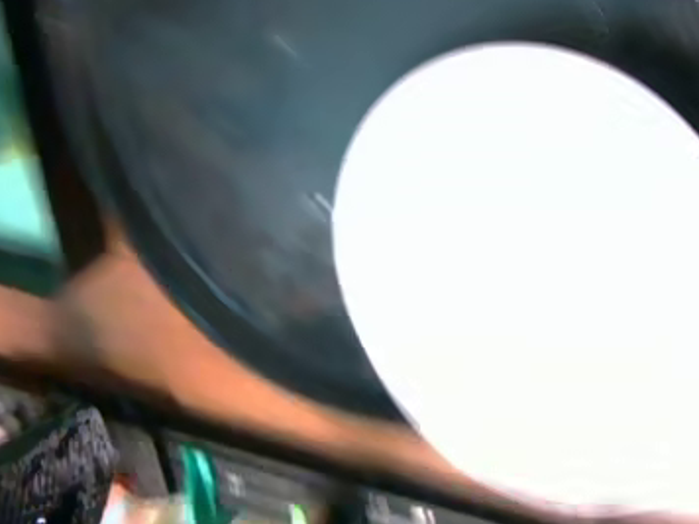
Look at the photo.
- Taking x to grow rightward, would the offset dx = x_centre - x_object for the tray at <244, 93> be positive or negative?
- positive
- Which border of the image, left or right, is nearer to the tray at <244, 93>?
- left
